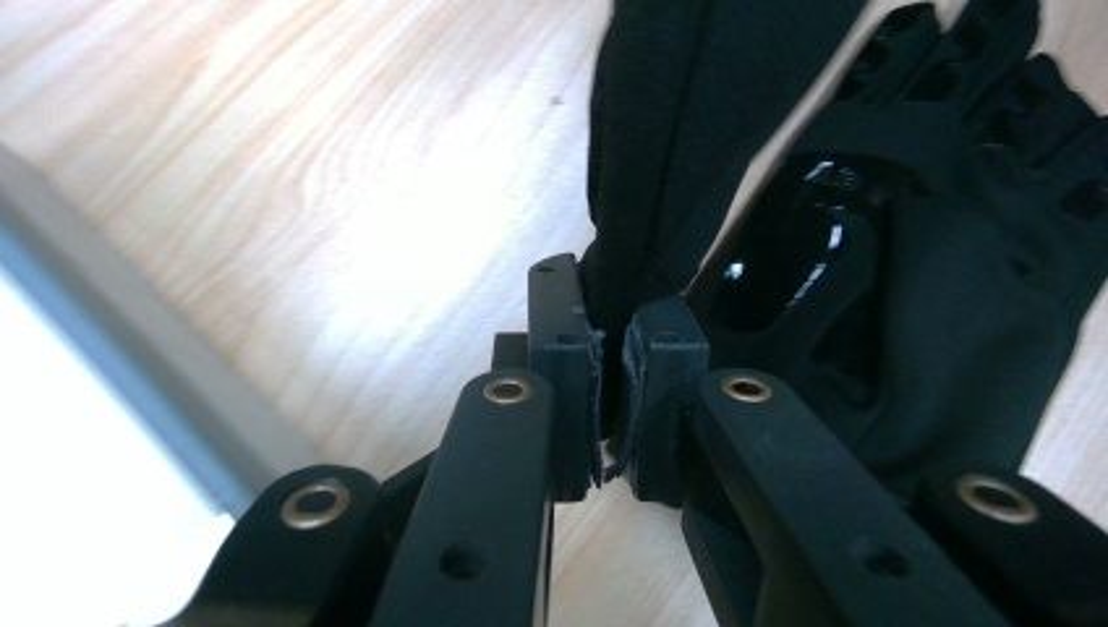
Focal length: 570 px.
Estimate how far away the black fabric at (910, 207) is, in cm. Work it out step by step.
True size ≈ 9.2 cm
Edge pixels: (805, 134), (1079, 326)
Apparent size = √((1079 - 805)² + (326 - 134)²) = 335 px
Depth = focal length × true size / apparent size = 570 × 9.2 / 335 = 15.7 cm
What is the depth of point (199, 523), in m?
0.153
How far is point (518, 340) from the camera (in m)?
0.105
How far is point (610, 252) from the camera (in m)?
0.088
